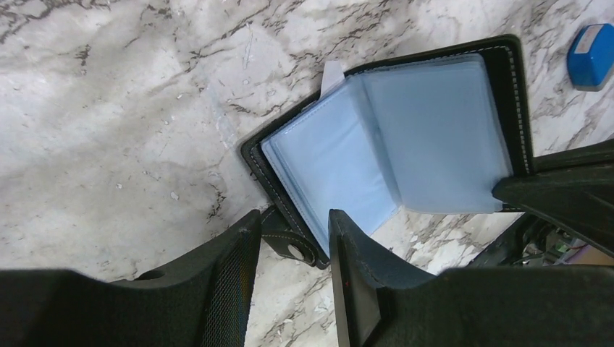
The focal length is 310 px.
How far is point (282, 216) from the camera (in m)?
0.177
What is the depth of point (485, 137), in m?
0.148
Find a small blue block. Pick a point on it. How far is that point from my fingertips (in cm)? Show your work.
Where the fingertips would meet: at (294, 216), depth ≈ 14.9 cm
Small blue block: at (591, 52), depth ≈ 27.4 cm
Ahead = object depth - fingertip depth = 27.4 - 14.9 = 12.5 cm
Right of the fingertips ≈ 25.6 cm
Down from the fingertips ≈ -12.9 cm
Straight-line distance = sqrt(ahead^2 + right^2 + down^2) = sqrt(12.5^2 + 25.6^2 + (-12.9)^2) = 31.3 cm
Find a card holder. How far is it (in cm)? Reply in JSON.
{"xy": [497, 50], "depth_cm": 12.3}
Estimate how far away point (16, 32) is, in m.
0.107
